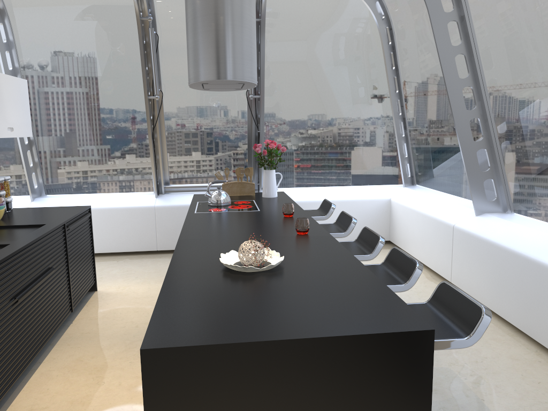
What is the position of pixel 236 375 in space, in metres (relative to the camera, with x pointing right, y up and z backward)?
(-0.13, -0.57, -1.60)

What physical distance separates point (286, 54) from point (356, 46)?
891 millimetres

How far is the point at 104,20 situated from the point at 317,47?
2513 mm

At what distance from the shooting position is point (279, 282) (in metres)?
2.19

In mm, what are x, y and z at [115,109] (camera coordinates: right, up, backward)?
(-1972, 1187, -5899)

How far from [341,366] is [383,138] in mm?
5213

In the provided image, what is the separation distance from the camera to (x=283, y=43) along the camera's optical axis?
228 inches

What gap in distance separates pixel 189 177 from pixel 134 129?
3.09 ft

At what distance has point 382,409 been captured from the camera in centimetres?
168

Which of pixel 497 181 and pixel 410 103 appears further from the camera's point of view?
pixel 410 103

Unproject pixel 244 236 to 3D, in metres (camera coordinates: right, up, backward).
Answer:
(-0.19, -0.20, -3.16)

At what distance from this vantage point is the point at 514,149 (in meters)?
4.12

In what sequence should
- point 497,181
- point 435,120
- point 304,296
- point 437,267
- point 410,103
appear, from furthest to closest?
point 410,103
point 435,120
point 437,267
point 497,181
point 304,296

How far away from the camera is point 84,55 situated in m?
5.59

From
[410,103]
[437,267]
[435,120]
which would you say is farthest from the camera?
[410,103]

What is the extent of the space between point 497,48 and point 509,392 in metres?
2.67

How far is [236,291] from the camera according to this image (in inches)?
82.0

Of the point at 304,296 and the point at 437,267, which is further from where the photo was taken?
the point at 437,267

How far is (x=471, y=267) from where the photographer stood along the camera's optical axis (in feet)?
13.8

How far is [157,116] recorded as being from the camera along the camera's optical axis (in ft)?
19.0

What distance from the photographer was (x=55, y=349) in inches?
136

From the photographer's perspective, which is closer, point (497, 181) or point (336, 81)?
point (497, 181)

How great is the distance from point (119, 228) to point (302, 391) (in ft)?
15.6
